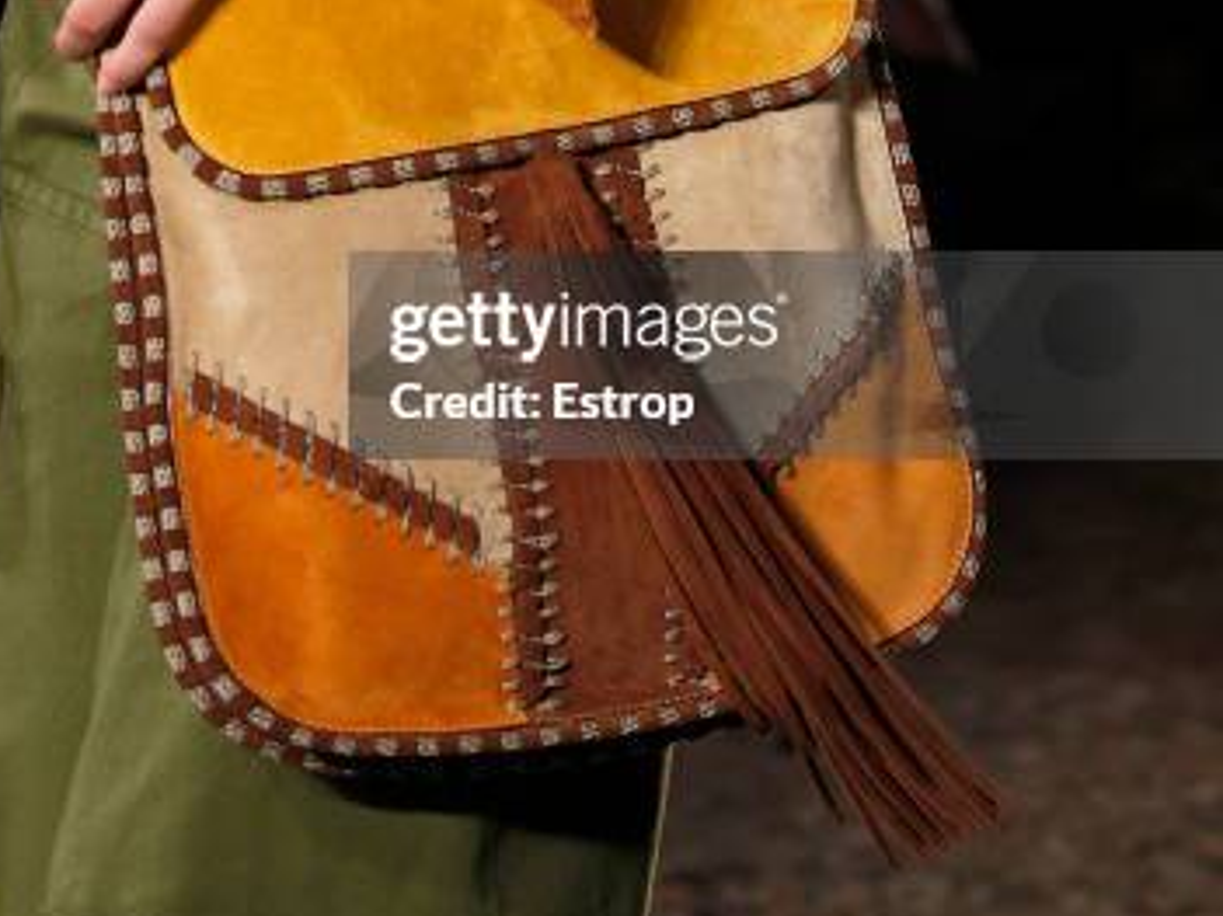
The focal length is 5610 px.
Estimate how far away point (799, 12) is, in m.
2.156
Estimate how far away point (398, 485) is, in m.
2.067
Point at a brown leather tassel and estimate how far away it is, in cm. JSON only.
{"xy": [757, 576], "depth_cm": 206.6}
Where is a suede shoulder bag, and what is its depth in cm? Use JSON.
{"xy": [573, 193], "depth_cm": 208.8}
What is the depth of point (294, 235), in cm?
207.4
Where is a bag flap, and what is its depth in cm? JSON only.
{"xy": [506, 53], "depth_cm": 210.1}
